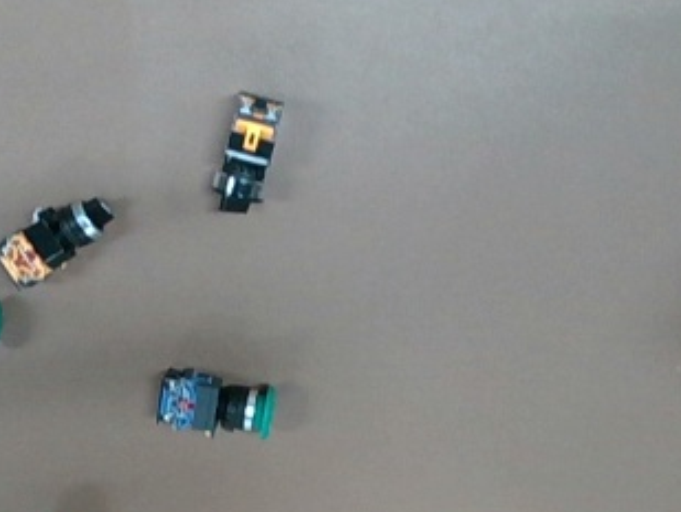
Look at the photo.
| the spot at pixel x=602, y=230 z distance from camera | 59 cm. |
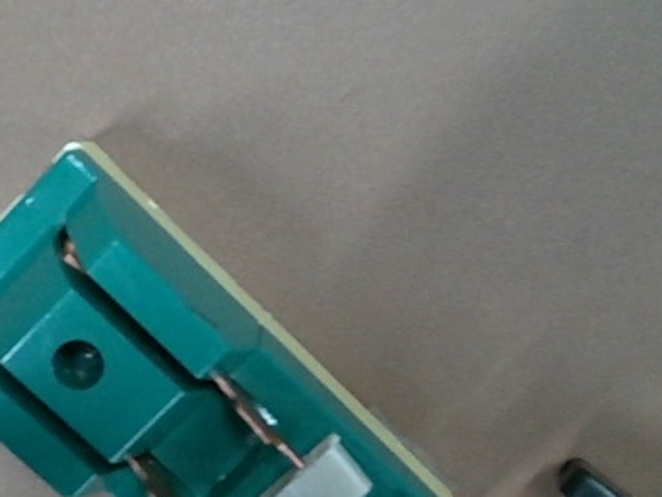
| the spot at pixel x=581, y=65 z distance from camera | 17 cm. |
